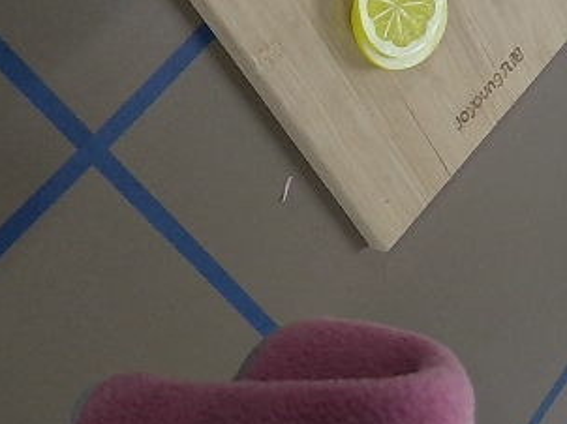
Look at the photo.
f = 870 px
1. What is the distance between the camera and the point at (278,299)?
The camera is 49.4 cm from the point at (278,299).
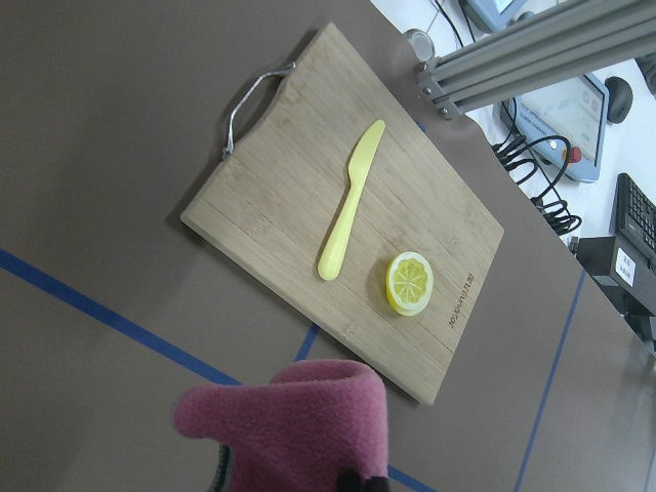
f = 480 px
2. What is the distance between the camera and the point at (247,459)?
The camera is 17.5 cm from the point at (247,459).
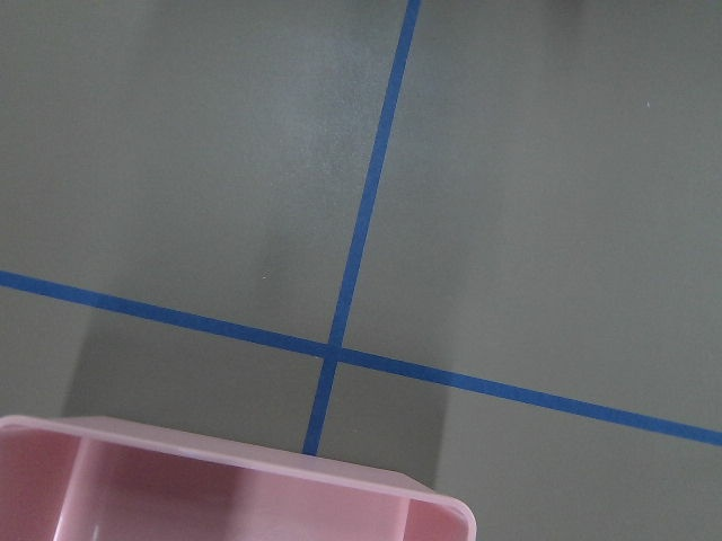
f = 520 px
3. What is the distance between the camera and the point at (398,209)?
The camera is 39.9 cm from the point at (398,209).
